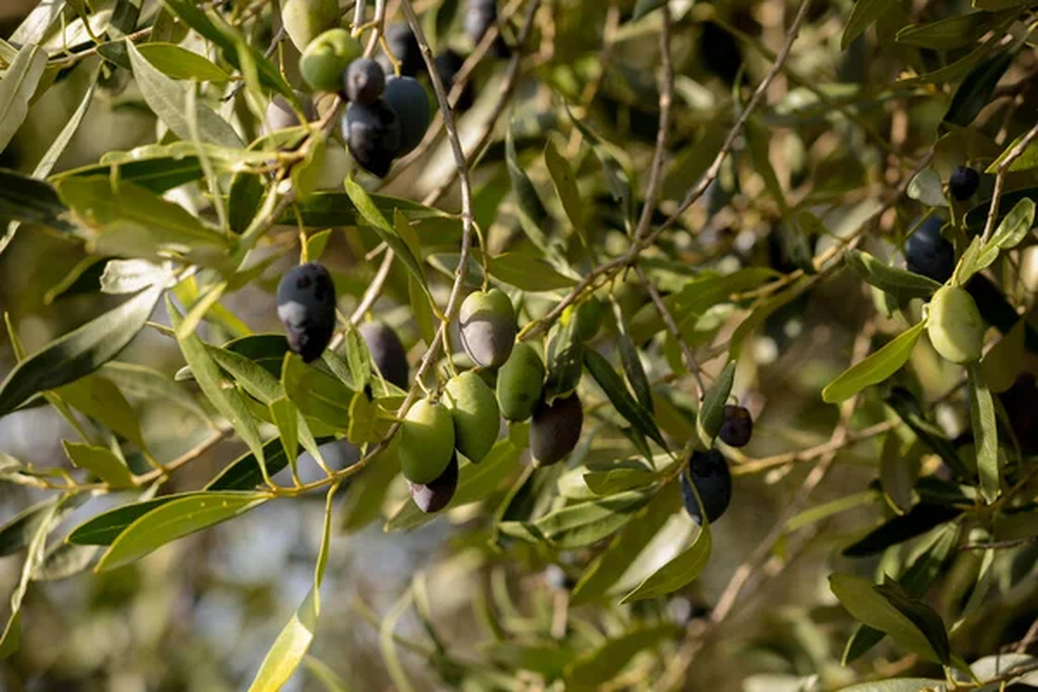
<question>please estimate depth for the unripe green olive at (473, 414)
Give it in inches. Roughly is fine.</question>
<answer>Around 17 inches.</answer>
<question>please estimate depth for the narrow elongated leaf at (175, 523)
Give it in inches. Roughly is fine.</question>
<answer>Around 17 inches.</answer>
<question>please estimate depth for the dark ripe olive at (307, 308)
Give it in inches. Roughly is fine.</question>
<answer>Around 16 inches.</answer>
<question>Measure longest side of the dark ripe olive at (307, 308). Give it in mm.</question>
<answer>Roughly 22 millimeters.</answer>
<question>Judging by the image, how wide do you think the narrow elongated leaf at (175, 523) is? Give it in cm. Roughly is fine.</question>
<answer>I'd put it at 1 centimeter.</answer>
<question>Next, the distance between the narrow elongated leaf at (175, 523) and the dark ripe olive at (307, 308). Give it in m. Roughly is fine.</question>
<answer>Just about 0.07 meters.</answer>
